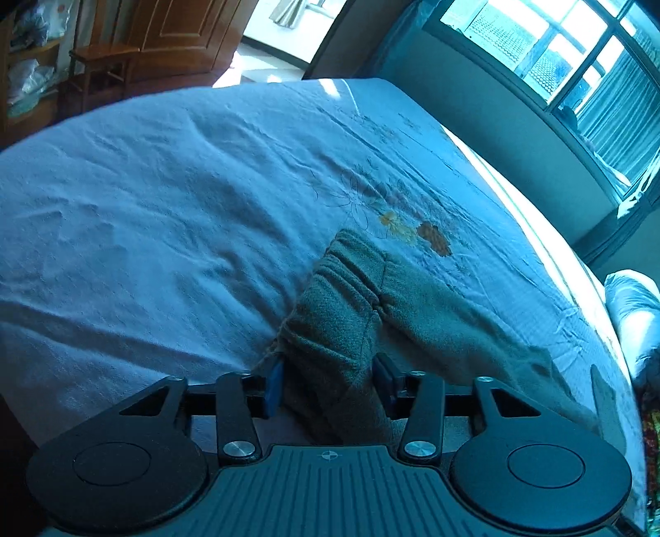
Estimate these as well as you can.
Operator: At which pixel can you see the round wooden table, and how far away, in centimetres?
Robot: No round wooden table visible.
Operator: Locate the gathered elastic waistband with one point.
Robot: (351, 269)
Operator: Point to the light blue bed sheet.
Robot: (166, 198)
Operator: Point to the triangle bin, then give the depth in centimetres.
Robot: Triangle bin not visible.
